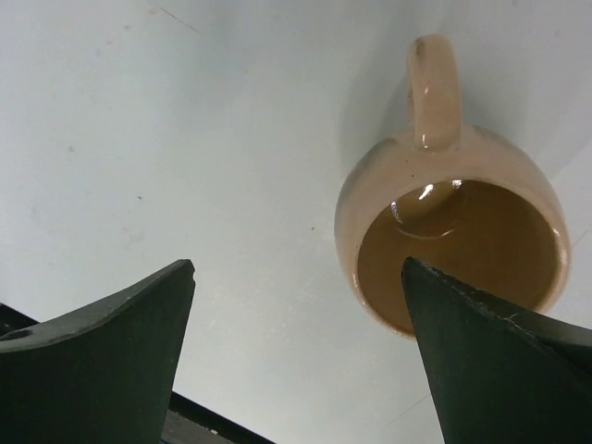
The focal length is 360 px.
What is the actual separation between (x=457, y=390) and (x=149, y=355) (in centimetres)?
8.8

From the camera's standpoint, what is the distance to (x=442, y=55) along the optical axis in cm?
13.3

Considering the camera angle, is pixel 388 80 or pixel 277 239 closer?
pixel 388 80

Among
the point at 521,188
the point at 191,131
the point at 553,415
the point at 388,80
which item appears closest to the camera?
the point at 553,415

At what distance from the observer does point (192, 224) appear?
0.26 metres

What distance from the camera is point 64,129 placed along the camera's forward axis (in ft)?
0.81

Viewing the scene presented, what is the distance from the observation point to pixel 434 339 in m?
0.12

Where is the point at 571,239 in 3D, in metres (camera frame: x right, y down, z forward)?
(0.167, 0.009, 0.221)

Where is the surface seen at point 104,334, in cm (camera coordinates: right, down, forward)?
(-4.5, 2.5, 8.2)

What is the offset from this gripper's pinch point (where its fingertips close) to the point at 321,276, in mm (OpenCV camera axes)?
(17, 21, 114)

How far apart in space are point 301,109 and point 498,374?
17.5cm

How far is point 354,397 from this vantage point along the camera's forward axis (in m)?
0.31

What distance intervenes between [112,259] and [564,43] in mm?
327

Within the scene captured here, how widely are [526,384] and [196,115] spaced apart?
21.6 cm

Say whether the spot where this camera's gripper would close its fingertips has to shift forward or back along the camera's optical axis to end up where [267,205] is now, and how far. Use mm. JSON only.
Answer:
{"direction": "forward", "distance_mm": 96}

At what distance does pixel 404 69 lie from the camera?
0.20 meters

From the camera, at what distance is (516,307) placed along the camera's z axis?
0.300ft

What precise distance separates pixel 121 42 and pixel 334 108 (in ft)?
0.44

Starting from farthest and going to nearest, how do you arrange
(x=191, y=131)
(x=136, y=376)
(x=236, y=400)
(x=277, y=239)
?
(x=236, y=400), (x=277, y=239), (x=191, y=131), (x=136, y=376)

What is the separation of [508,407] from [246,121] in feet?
0.64

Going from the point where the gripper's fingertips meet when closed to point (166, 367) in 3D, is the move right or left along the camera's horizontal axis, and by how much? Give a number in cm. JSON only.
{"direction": "left", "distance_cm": 4.3}

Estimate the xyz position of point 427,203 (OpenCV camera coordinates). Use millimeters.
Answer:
(78, -13, 221)

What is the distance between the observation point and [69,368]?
0.229 feet

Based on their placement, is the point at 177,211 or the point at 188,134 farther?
the point at 177,211

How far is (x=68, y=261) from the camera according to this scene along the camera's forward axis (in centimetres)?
30.0

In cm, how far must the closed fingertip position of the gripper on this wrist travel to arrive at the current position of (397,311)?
5.9
